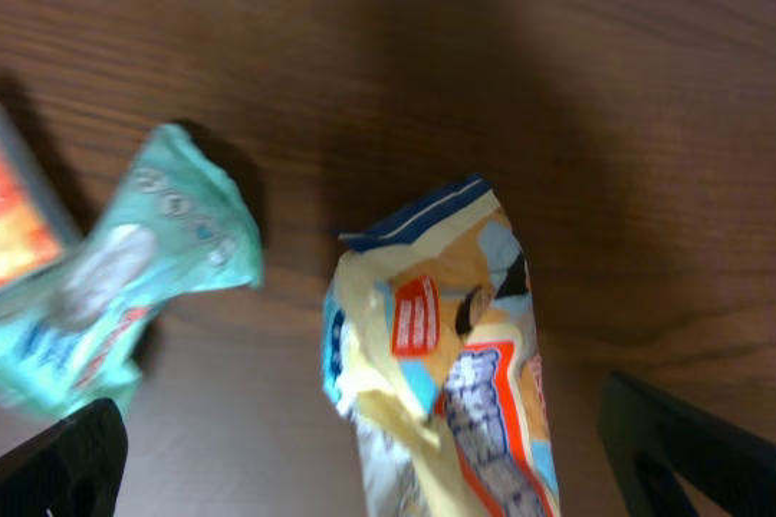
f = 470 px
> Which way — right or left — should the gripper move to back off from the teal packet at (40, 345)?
Right
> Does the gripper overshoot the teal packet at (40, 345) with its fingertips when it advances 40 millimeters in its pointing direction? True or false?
False
